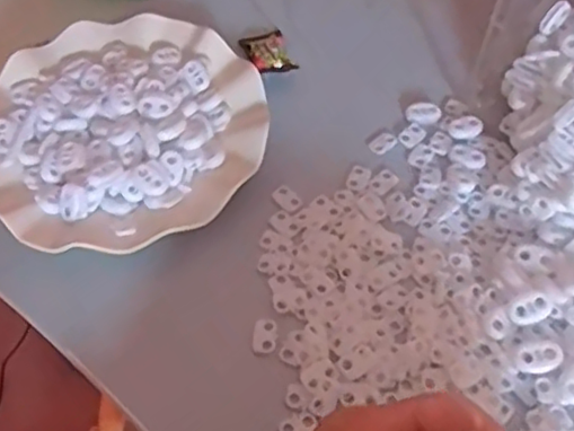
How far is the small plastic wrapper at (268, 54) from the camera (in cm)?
48.9
